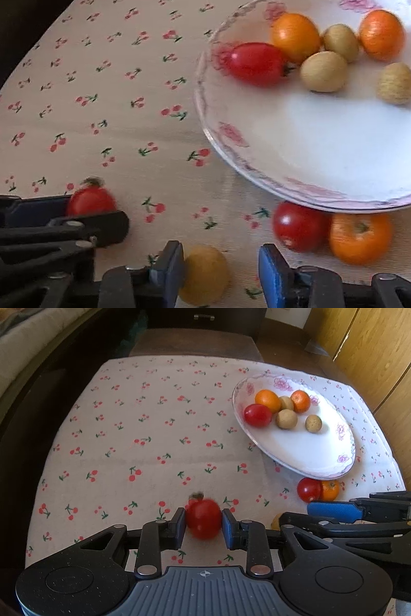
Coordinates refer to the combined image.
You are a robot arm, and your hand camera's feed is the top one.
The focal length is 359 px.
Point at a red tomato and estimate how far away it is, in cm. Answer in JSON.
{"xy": [258, 65], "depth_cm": 21.6}
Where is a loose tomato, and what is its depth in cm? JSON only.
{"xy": [300, 225], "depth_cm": 17.0}
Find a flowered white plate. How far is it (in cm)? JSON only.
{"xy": [350, 146], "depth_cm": 19.9}
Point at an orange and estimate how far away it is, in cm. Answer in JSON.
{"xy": [360, 237], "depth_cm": 15.9}
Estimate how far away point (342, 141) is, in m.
0.202
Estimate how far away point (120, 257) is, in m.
0.203
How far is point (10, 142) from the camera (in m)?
0.267
